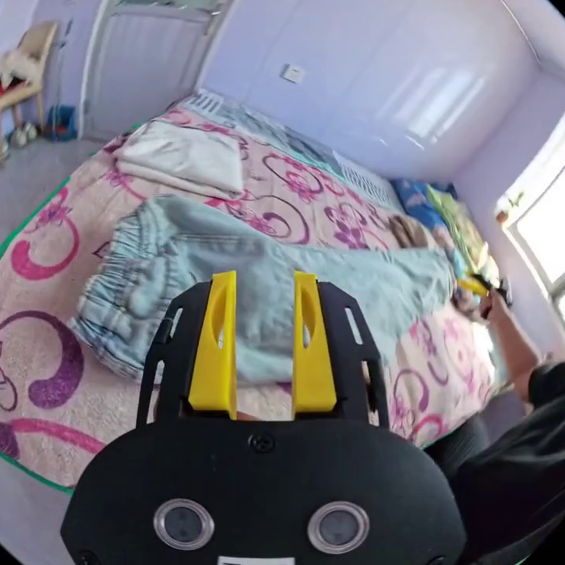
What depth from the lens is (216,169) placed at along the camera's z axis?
0.70m

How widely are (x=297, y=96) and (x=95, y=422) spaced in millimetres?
2535

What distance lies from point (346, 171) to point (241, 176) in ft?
4.50

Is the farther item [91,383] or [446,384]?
[446,384]

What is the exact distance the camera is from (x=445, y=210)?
73.51 inches

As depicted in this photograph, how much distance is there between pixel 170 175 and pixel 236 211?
0.26 meters

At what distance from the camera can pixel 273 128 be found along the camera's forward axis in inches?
62.26

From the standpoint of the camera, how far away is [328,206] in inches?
44.12

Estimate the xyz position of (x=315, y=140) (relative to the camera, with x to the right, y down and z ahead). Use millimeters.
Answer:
(355, -1438, 1944)

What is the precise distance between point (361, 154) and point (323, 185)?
1.43 m

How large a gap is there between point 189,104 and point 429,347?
202.1cm

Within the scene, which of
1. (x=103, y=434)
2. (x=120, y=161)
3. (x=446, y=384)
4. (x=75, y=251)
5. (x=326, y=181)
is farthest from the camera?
(x=326, y=181)

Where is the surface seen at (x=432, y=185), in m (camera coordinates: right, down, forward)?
(1.985, -1.229, 2.324)

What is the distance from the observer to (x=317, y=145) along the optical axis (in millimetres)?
1845

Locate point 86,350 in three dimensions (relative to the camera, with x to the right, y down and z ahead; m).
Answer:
(-0.354, 0.130, 0.289)

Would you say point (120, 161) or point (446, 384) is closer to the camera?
point (120, 161)

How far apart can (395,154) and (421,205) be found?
0.78 meters

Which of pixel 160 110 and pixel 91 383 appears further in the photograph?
pixel 160 110

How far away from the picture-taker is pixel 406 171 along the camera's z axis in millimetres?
2322

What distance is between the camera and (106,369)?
11.56 inches

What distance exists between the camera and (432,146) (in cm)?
201.9

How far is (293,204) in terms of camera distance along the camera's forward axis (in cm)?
95.1

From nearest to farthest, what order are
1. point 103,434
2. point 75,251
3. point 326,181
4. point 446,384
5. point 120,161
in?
1. point 103,434
2. point 75,251
3. point 120,161
4. point 446,384
5. point 326,181
